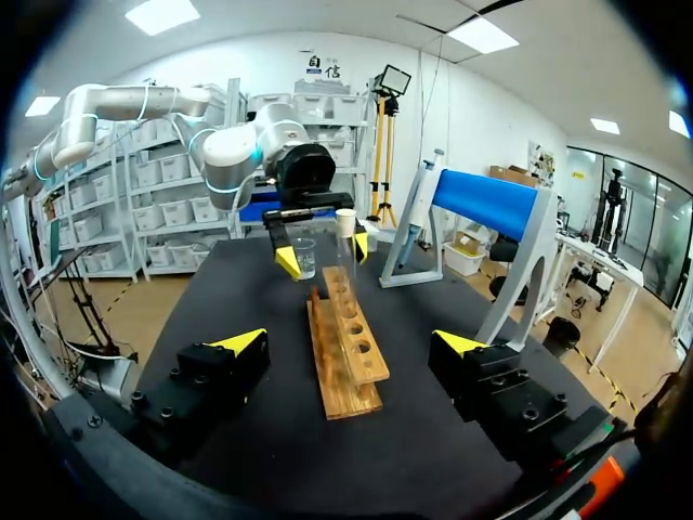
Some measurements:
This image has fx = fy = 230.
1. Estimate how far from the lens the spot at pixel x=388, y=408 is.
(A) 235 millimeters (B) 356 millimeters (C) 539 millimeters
(A)
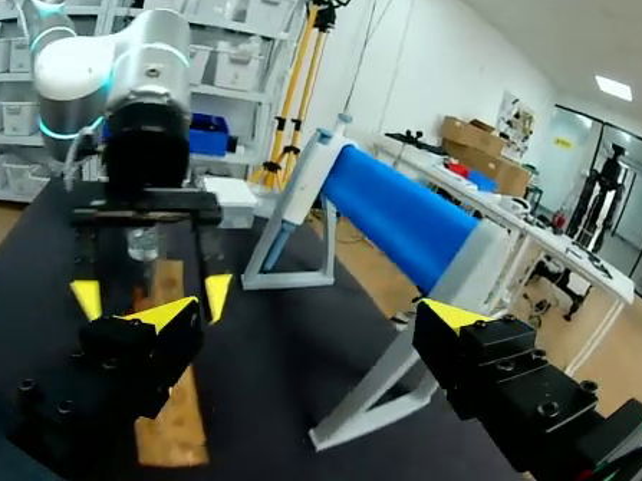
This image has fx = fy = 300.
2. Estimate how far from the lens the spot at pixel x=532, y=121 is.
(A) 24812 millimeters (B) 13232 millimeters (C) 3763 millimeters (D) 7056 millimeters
(C)
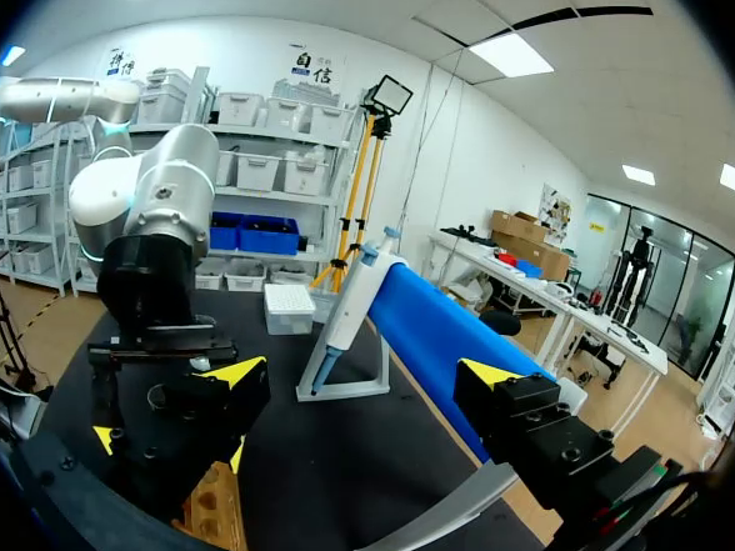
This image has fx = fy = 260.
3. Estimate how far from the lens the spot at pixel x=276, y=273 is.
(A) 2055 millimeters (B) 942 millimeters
(A)
